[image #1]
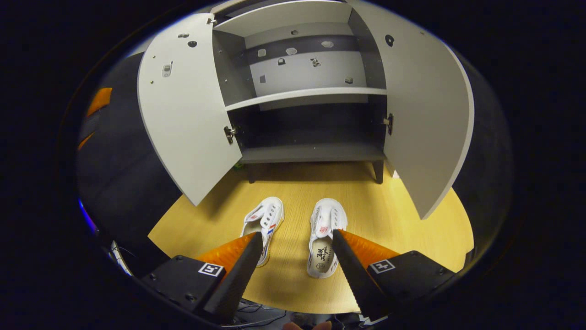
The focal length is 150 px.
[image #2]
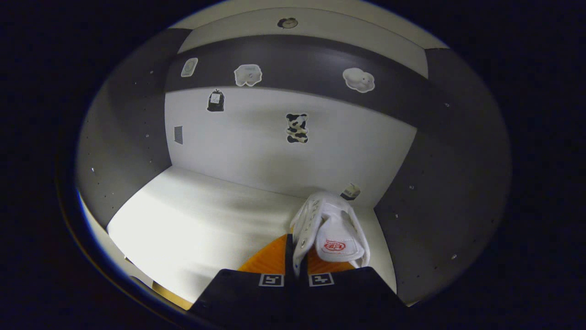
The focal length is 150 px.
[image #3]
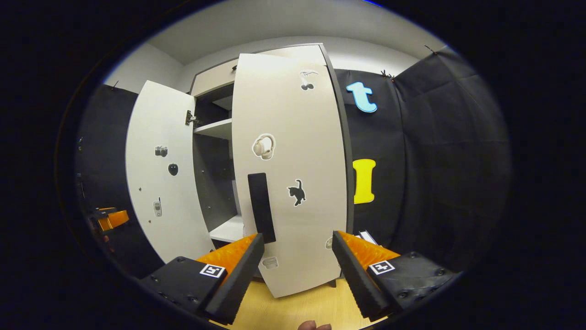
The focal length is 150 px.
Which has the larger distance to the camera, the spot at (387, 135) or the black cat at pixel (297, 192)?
The spot at (387, 135).
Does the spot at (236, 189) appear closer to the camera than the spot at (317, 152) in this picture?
No.
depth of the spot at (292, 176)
33.5 centimetres.
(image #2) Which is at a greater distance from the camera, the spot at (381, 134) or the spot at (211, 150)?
The spot at (211, 150).
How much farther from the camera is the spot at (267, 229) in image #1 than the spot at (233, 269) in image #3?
24.0 centimetres.
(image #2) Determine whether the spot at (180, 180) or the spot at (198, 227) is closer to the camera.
The spot at (198, 227).
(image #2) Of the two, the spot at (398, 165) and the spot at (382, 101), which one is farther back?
The spot at (398, 165).
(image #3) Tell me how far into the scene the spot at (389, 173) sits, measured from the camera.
86.4 centimetres.
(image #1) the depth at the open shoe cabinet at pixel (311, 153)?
43.9 centimetres.
